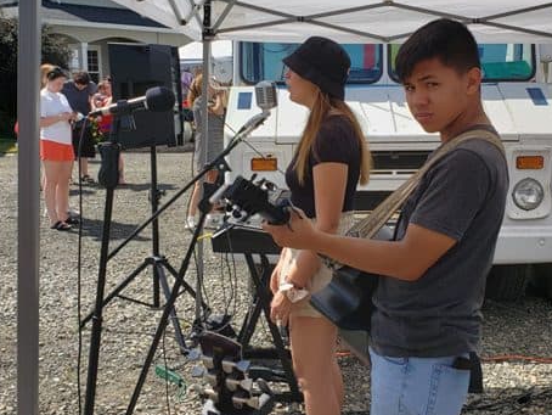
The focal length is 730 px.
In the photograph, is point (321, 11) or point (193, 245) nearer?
point (193, 245)

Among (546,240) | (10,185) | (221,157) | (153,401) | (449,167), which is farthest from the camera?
(10,185)

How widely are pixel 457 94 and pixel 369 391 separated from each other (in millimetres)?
2742

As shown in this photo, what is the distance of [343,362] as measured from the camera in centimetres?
471

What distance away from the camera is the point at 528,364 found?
4.62m

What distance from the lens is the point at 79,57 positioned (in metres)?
23.5

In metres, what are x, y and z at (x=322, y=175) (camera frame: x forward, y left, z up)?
(2.57, -0.16, 0.11)

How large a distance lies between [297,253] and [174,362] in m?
2.30

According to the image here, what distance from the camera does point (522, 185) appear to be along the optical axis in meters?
5.06

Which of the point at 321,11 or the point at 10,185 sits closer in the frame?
the point at 321,11

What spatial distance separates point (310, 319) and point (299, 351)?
0.49 feet

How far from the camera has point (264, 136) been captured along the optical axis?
5032 millimetres

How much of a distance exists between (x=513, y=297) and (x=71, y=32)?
19695 millimetres

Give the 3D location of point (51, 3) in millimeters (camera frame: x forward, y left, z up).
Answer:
(23351, 7083, 6455)

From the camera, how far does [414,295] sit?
189 centimetres

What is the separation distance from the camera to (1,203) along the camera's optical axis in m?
10.9

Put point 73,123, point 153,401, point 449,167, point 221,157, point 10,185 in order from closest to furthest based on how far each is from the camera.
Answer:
point 449,167 → point 221,157 → point 153,401 → point 73,123 → point 10,185

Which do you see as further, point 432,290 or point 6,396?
point 6,396

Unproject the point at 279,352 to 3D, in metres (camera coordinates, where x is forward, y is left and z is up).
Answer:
(3.87, -0.02, -0.76)

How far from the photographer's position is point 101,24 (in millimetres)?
22928

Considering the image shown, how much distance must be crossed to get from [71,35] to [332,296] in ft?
72.9

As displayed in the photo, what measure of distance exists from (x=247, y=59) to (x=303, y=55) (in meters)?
3.12

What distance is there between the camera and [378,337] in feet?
6.52
